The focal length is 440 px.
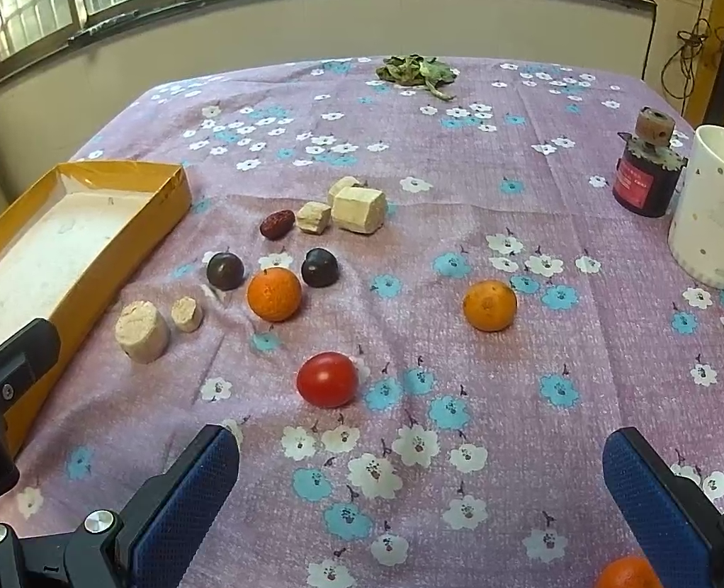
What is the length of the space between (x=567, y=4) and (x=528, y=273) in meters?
1.209

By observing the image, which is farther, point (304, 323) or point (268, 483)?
point (304, 323)

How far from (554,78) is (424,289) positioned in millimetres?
492

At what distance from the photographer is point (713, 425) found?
0.185 meters

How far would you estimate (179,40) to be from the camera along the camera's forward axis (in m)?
1.182

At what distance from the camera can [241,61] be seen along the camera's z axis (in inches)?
48.69

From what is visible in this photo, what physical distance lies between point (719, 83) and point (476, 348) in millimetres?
1441

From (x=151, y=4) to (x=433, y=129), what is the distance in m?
1.415

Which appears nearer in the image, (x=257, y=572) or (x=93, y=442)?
(x=257, y=572)

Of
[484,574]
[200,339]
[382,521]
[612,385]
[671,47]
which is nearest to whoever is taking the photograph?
[484,574]

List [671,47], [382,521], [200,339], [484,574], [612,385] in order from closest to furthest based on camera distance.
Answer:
[484,574], [382,521], [612,385], [200,339], [671,47]

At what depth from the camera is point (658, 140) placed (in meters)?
0.280

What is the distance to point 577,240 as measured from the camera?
0.306 meters

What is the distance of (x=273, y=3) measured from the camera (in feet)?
3.600

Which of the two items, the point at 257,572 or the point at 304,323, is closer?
the point at 257,572

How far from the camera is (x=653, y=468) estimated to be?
0.075m

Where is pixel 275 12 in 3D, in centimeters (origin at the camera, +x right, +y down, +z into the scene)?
(-29.1, -85.8, 112.0)

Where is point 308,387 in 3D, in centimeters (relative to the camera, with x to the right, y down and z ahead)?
(-2.8, 4.8, 22.2)

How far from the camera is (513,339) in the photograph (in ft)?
0.823

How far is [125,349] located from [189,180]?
0.761 feet

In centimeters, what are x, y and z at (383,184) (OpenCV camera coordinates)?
(1.7, -9.4, 36.7)

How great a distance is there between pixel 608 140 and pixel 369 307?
360 mm

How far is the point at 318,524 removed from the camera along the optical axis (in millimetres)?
187
